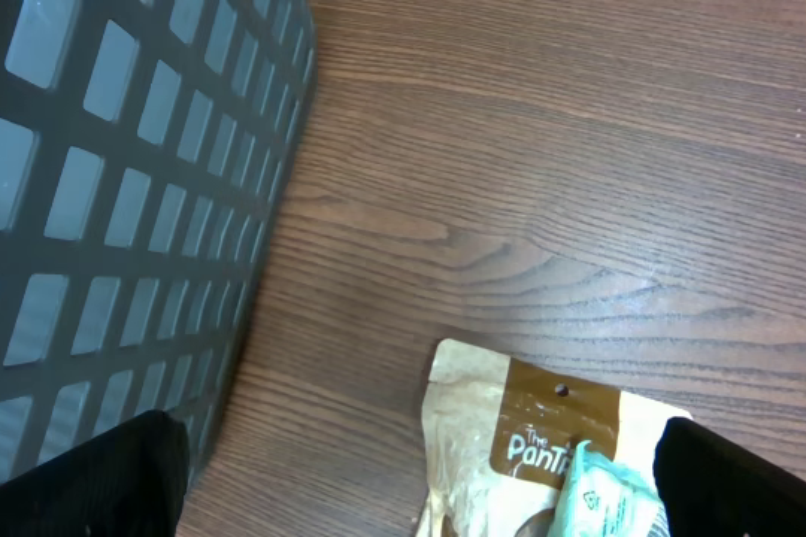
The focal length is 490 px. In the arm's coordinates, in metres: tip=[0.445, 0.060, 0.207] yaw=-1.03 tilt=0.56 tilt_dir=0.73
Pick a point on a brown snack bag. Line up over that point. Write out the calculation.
Brown snack bag: pixel (511, 412)
Where the gripper would land: (451, 356)
Offset right in the picture ≈ 0.035 m
Offset up in the picture ≈ -0.031 m
Picture right, in the arm's axes = (cos(yaw), sin(yaw)) = (cos(-1.03), sin(-1.03)) = (0.515, -0.857)
Picture up, in the arm's axes = (-sin(yaw), cos(yaw)) = (0.857, 0.515)
Move = offset right × picture right + offset up × picture up = 0.035 × (0.515, -0.857) + (-0.031) × (0.857, 0.515) = (-0.009, -0.046) m
New position = tip + move = (0.445, 0.060) + (-0.009, -0.046) = (0.436, 0.014) m
Distance to move = √((-0.009)² + (-0.046)²) = 0.047 m
Already lined up (within 0.02 m)? 0.047 ≥ 0.02, so no
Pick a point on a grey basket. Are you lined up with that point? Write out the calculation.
Grey basket: pixel (123, 105)
Where the gripper would land: (451, 356)
Offset right in the picture ≈ -0.090 m
Offset up in the picture ≈ 0.085 m
Picture right, in the arm's axes = (cos(yaw), sin(yaw)) = (cos(-1.03), sin(-1.03)) = (0.515, -0.857)
Picture up, in the arm's axes = (-sin(yaw), cos(yaw)) = (0.857, 0.515)
Move = offset right × picture right + offset up × picture up = -0.090 × (0.515, -0.857) + 0.085 × (0.857, 0.515) = (0.026, 0.121) m
New position = tip + move = (0.445, 0.060) + (0.026, 0.121) = (0.471, 0.181) m
Distance to move = √(0.026² + 0.121²) = 0.124 m
Lined up (within 0.02 m)? 0.124 ≥ 0.02, so no
